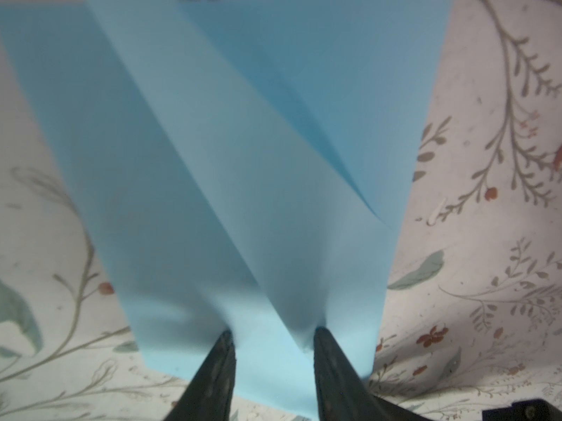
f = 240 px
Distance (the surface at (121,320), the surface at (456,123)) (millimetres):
125
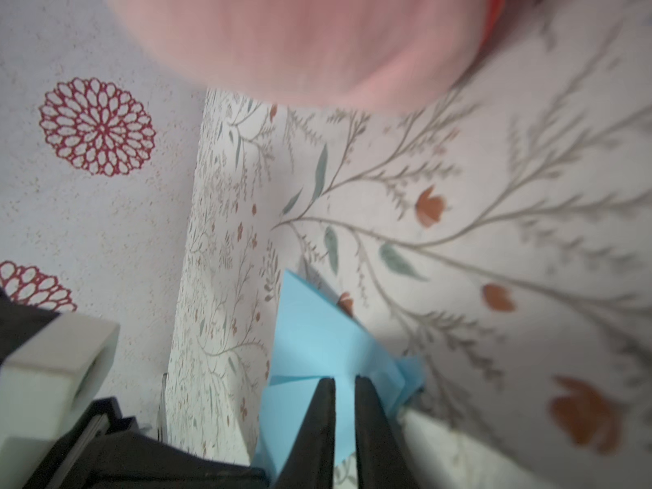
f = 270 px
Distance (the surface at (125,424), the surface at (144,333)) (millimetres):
555
